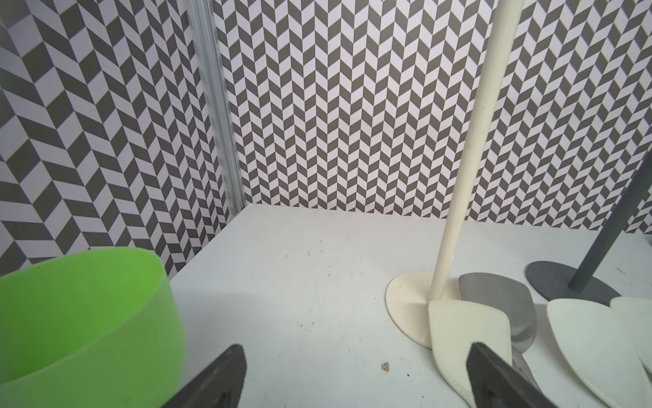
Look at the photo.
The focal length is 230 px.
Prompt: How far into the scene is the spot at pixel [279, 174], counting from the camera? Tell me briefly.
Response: Close to 58.0 centimeters.

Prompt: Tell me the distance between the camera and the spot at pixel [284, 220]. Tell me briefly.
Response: Roughly 53.4 centimeters.

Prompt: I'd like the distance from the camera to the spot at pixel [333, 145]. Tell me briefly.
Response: 53.7 centimeters.

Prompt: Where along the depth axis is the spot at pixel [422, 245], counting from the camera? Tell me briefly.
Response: Depth: 47.0 centimeters.

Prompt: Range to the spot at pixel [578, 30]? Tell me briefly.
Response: Close to 41.1 centimeters.

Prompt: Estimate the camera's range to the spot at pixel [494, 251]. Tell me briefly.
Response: Maybe 46.5 centimeters.

